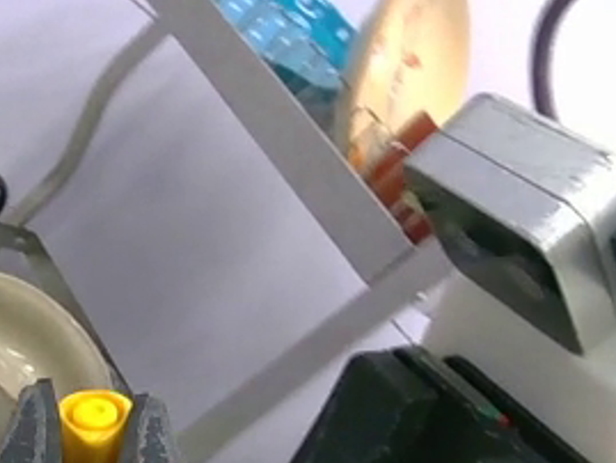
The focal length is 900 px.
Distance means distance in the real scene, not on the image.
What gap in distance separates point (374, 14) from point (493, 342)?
37.3cm

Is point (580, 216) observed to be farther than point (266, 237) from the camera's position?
No

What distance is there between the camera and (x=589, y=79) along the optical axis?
0.792m

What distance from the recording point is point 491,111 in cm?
18.4

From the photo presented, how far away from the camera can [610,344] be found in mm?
186

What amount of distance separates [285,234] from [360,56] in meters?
0.381

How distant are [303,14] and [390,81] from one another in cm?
16.5

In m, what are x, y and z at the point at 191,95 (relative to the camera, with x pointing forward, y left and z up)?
(0.916, 0.119, 0.137)

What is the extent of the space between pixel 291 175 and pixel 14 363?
30.3cm

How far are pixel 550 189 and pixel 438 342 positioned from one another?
60mm

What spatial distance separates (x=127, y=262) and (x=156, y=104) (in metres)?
0.166

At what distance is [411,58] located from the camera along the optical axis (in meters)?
0.633

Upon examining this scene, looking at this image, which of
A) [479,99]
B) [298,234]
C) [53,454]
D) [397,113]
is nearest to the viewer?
[53,454]

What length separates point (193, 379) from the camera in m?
0.913

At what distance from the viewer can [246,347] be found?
903 millimetres

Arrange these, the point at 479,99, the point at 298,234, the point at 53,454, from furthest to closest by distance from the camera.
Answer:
1. the point at 298,234
2. the point at 479,99
3. the point at 53,454

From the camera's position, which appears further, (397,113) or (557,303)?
(397,113)

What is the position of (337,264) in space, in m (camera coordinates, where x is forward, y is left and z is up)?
(0.885, -0.026, -0.033)

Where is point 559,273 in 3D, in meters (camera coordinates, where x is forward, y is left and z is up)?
(0.168, -0.044, -0.008)

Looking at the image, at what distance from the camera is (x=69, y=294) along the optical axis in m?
0.854

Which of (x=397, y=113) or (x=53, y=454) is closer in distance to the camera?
(x=53, y=454)

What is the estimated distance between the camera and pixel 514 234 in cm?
16.9

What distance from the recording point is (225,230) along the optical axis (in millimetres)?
908
